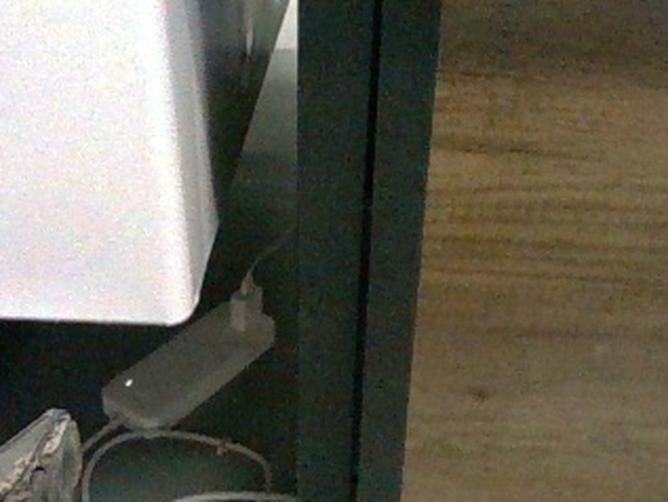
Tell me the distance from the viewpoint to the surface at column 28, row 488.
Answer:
8.4 cm.
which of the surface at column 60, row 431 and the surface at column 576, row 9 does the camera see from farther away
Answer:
The surface at column 576, row 9.
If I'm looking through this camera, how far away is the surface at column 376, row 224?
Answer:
44.7 cm.
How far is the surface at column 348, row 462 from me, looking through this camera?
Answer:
56.2 cm.
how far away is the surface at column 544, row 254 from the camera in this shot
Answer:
45.5 cm.
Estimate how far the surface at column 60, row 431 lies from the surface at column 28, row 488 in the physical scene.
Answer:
1.0 cm.
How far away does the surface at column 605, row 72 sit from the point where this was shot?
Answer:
39.9 cm.
